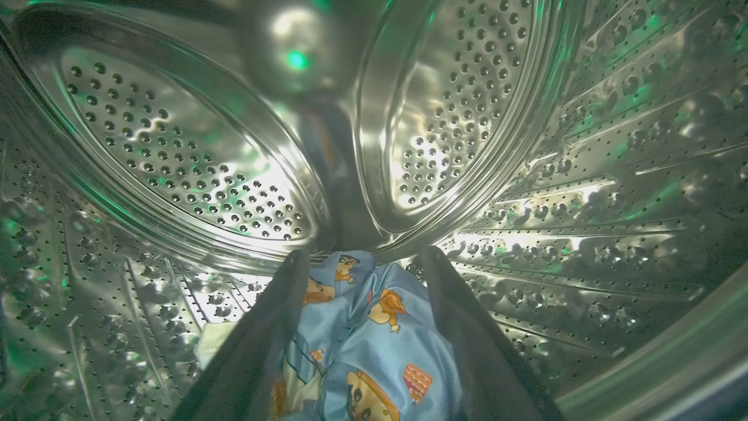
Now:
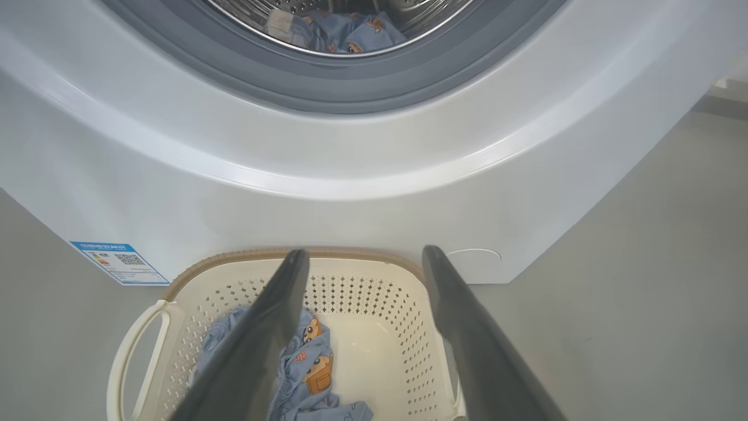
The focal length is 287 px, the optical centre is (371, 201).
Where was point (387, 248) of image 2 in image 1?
out of view
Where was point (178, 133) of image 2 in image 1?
out of view
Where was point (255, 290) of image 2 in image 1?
out of view
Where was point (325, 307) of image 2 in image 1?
out of view
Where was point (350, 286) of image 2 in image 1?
out of view
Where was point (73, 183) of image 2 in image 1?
out of view
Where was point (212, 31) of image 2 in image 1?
out of view
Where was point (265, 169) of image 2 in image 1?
out of view
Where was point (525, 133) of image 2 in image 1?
out of view
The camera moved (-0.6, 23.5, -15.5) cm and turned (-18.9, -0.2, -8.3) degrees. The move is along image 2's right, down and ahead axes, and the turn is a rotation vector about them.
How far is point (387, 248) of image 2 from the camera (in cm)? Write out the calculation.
In image 1: out of view, so can't triangulate
Depth ≈ 35.6 cm
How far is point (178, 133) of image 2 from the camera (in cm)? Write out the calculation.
In image 1: out of view, so can't triangulate
Depth ≈ 22.5 cm
